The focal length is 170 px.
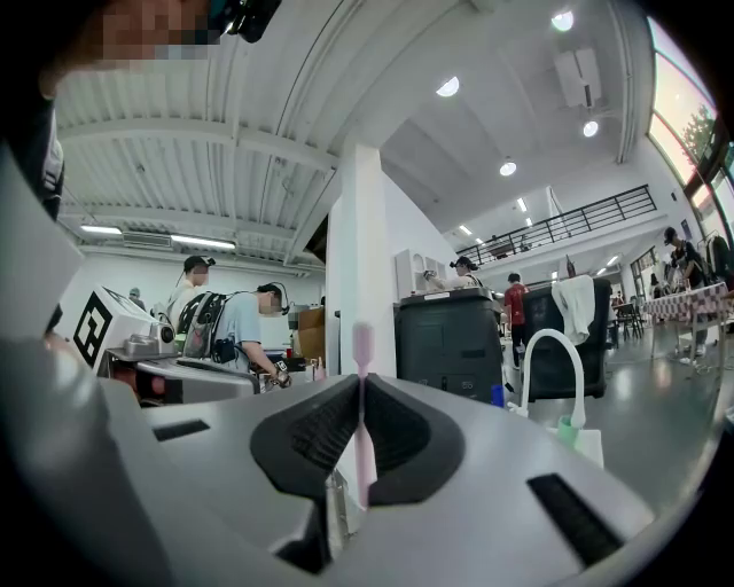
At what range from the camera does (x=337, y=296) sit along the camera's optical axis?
178.5 centimetres

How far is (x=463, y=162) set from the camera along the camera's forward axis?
3944 mm

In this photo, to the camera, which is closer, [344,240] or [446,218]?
[344,240]

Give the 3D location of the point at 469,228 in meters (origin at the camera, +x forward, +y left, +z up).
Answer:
(5.721, -3.784, 2.276)

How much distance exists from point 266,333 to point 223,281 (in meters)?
1.580

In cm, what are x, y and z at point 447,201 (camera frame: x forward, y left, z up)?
(551.8, -287.4, 318.9)

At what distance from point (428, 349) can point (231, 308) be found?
3.801 ft

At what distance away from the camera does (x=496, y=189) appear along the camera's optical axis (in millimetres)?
4340

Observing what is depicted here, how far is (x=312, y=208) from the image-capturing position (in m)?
2.089

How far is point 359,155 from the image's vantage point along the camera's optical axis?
1118mm

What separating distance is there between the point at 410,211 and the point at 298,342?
2764 millimetres

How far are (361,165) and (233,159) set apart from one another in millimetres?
1321

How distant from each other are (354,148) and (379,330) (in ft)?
4.438

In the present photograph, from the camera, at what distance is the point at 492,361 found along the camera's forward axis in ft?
2.292

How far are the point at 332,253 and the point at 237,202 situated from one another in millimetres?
1751

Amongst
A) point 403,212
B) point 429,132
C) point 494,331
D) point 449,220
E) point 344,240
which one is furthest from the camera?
point 449,220

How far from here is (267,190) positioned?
1.977 m

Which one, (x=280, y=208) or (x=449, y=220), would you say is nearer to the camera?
(x=280, y=208)

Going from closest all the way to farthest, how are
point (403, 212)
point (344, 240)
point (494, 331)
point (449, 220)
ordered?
1. point (494, 331)
2. point (344, 240)
3. point (403, 212)
4. point (449, 220)

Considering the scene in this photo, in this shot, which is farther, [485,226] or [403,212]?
[485,226]

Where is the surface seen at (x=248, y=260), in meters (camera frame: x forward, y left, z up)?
(3.600, 2.821, 0.686)

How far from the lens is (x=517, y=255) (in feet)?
13.223

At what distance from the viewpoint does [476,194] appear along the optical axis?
189.05 inches
